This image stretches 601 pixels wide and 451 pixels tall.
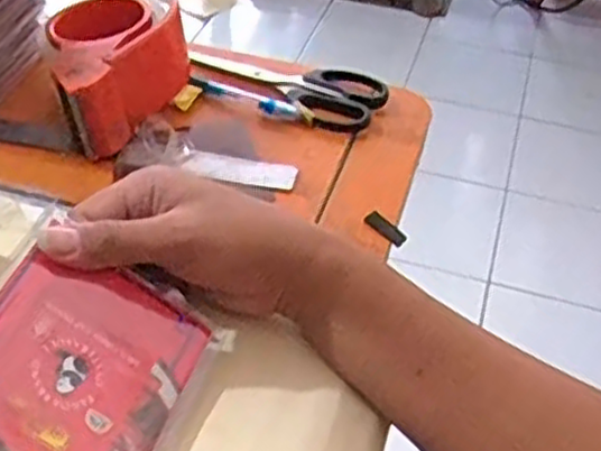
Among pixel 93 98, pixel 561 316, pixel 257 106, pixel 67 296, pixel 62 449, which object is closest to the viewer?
pixel 62 449

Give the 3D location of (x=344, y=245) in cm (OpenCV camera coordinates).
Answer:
(2.4, 1.1, 44.6)

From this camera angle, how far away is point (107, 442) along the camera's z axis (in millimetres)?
389

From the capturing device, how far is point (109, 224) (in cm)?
41.7

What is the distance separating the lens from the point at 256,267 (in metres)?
0.430

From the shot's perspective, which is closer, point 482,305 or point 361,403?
point 361,403

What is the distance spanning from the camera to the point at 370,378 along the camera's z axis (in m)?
0.445

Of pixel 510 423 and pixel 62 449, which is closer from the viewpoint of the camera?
pixel 62 449

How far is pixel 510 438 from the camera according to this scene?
16.85 inches

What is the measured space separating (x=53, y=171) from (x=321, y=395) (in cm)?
26.6

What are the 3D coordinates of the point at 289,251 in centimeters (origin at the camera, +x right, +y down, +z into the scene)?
(-0.6, 1.4, 42.9)

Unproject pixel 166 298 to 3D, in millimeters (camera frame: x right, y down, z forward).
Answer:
(-73, 40, 449)

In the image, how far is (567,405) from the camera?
433mm

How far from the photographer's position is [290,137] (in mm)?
619

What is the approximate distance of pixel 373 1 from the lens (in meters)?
2.538

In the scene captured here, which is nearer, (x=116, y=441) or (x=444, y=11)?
(x=116, y=441)

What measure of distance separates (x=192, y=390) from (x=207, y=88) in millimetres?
297

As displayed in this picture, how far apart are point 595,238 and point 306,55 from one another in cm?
106.8

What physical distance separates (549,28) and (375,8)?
605 mm

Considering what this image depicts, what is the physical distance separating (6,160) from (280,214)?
0.259 meters

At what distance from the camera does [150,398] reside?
0.411 m

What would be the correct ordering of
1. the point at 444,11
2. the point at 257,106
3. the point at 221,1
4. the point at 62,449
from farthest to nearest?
the point at 221,1 > the point at 444,11 > the point at 257,106 > the point at 62,449

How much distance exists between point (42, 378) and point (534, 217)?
1543mm
